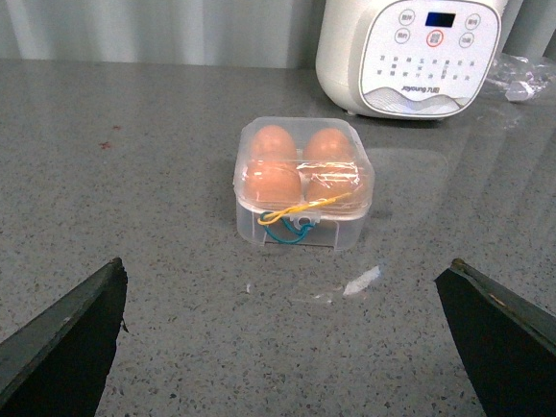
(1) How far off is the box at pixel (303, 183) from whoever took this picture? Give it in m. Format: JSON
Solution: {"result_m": 0.263}
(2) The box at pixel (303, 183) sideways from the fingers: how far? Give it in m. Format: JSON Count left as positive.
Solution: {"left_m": -0.029}
